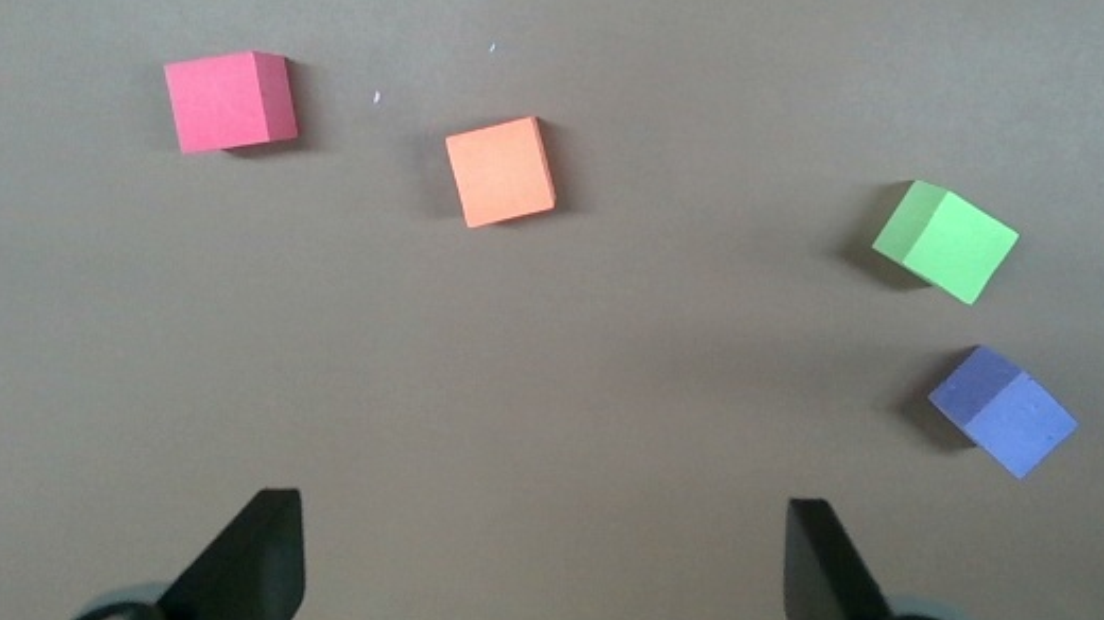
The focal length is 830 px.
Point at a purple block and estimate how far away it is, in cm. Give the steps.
Location: (988, 398)
Edges: (973, 440), (1033, 380)
Size in the image = sqrt((1033 - 973)^2 + (440 - 380)^2) = 85 px
Real size ≈ 6.0 cm
Distance = focal length * real size / size in the image = 830 * 6.0 / 85 = 58.6 cm
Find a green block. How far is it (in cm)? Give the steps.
Location: (941, 238)
Edges: (897, 210), (994, 270)
Size in the image = sqrt((994 - 897)^2 + (270 - 210)^2) = 114 px
Real size ≈ 7.8 cm
Distance = focal length * real size / size in the image = 830 * 7.8 / 114 = 56.8 cm
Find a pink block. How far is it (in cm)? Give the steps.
Location: (230, 100)
Edges: (173, 110), (289, 92)
Size in the image = sqrt((289 - 173)^2 + (110 - 92)^2) = 117 px
Real size ≈ 7.5 cm
Distance = focal length * real size / size in the image = 830 * 7.5 / 117 = 53.2 cm
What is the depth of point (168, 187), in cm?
60.5
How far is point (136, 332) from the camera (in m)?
0.619
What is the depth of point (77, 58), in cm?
59.0
